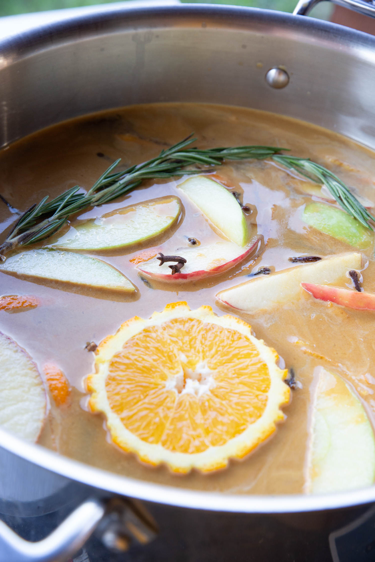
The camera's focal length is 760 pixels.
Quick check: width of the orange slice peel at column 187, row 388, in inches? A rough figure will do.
About 3in, judging by the image.
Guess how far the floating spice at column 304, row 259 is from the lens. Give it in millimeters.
Looks like 341mm.
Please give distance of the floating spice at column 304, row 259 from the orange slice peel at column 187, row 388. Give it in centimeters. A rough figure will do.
About 10cm, straight-line.
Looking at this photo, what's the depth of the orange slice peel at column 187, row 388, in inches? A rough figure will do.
Roughly 11in.
